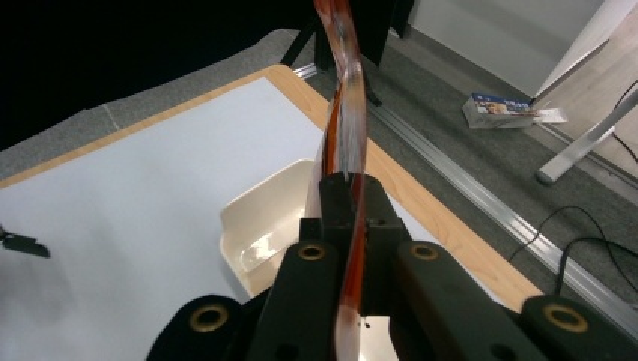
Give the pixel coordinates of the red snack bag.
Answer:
[345,97]

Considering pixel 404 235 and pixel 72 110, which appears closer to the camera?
pixel 404 235

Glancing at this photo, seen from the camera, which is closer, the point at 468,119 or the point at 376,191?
the point at 376,191

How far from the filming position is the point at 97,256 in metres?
0.39

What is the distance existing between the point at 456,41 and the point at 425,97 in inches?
13.97

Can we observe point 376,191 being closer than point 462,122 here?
Yes

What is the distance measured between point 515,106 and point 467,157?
0.34 m

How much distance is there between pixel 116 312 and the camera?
0.36m

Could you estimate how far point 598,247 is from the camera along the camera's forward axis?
1153 millimetres

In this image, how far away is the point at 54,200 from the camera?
0.43 metres

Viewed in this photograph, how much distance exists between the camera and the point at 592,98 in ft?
5.15

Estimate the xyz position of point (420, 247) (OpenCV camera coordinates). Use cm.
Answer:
(2.3, 1.5, 7.3)

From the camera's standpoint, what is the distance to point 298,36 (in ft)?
4.84

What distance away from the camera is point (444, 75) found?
1644 mm

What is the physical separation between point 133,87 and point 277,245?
45.29 inches

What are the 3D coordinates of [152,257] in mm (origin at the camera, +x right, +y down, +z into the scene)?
(-201, 95, 395)

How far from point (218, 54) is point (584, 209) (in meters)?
1.58

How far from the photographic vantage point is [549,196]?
1.26 metres

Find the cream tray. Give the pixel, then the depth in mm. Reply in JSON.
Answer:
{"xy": [256, 218], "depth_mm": 386}
